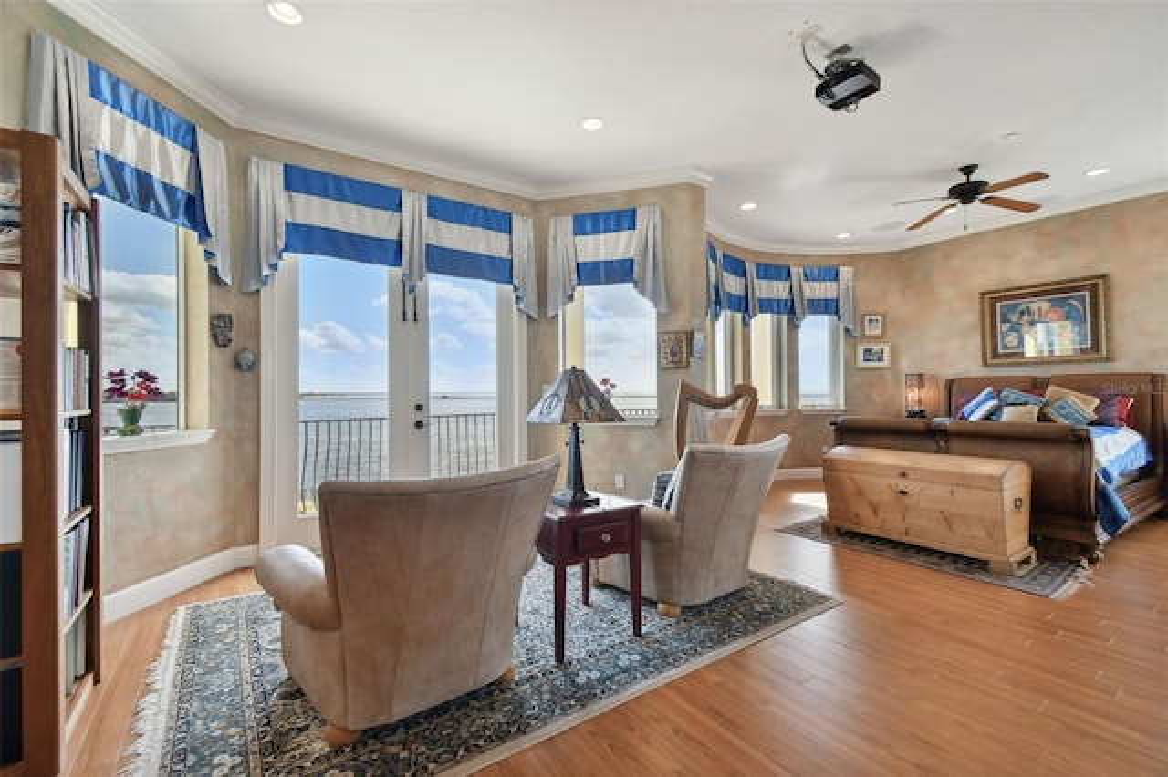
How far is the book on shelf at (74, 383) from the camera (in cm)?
182.6
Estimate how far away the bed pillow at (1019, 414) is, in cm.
458.6
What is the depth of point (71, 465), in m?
1.857
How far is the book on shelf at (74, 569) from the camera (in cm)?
180.0
